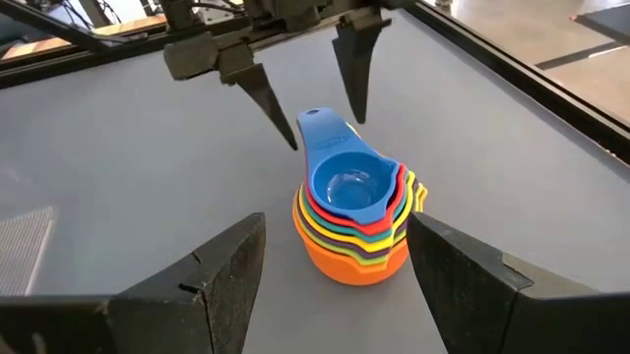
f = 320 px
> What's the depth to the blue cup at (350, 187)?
Its depth is about 19.6 cm.
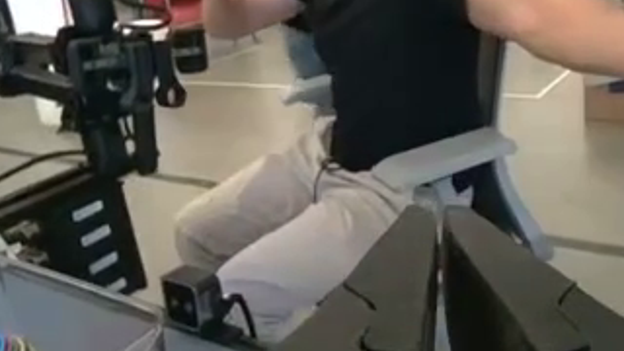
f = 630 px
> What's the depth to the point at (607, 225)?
Its depth is about 231.1 cm.
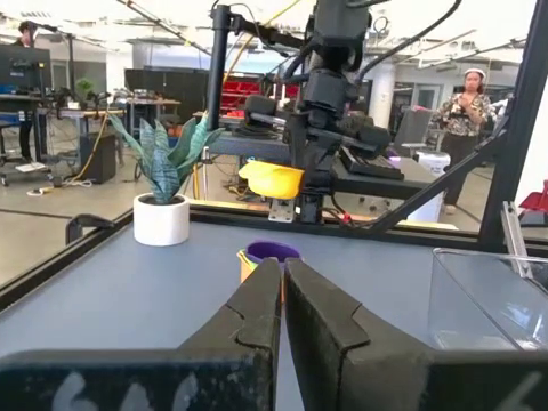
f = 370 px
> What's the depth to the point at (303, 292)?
Its depth is about 8.3 cm.
